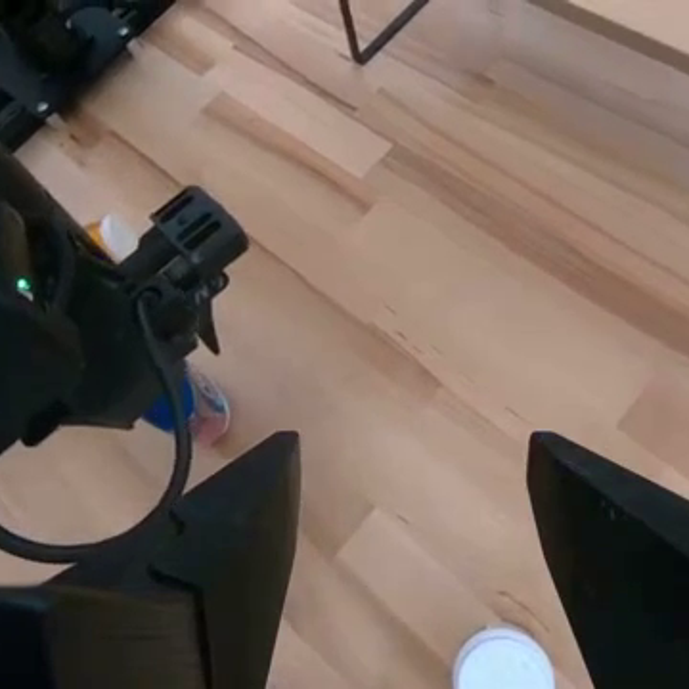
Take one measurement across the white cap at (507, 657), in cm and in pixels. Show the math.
True size ≈ 4.0 cm
Opposite edges: (458, 657), (546, 657)
Apparent size = 546 - 458 = 88 px
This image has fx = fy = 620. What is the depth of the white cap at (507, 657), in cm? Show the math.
Depth = focal length · true size / apparent size = 620 · 4.0 / 88 = 28.2 cm
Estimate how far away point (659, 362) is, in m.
0.409
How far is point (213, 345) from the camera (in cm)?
38.8
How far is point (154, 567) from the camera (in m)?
0.061
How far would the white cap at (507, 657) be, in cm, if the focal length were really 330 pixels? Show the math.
Depth = focal length · true size / apparent size = 330 · 4.0 / 88 = 15.0 cm
